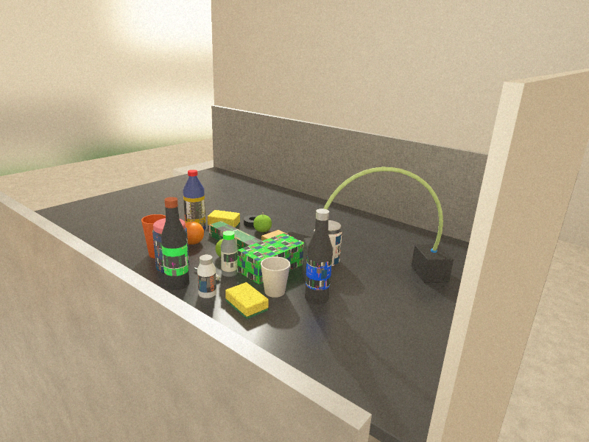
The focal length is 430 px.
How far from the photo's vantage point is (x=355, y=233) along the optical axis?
1.441 m

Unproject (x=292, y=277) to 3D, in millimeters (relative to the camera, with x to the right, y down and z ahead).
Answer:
(-5, 152, 1161)

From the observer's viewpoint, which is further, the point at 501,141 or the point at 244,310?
the point at 244,310

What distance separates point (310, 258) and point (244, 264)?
0.217 meters

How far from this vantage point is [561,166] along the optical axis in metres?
0.851

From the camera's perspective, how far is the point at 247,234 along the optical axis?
1.311 metres

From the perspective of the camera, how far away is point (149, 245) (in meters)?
1.214

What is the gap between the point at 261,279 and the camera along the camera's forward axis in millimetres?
1119

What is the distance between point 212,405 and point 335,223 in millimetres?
807

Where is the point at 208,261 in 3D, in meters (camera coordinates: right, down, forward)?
(-0.204, 0.097, 1.026)

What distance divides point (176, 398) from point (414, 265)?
857mm

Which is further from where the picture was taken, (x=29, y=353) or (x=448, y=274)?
(x=448, y=274)

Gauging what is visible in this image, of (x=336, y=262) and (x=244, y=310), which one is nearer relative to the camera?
(x=244, y=310)

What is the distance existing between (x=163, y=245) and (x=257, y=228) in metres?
0.409

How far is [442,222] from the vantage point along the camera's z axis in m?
1.114

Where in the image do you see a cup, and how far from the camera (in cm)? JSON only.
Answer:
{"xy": [274, 278], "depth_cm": 103.8}

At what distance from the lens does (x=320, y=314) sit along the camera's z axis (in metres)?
1.007

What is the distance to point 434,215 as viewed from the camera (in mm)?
1462

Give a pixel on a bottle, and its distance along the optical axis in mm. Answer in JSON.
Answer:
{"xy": [229, 254], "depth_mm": 1126}

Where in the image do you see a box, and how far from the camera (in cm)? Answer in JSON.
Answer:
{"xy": [268, 250], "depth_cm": 115.8}
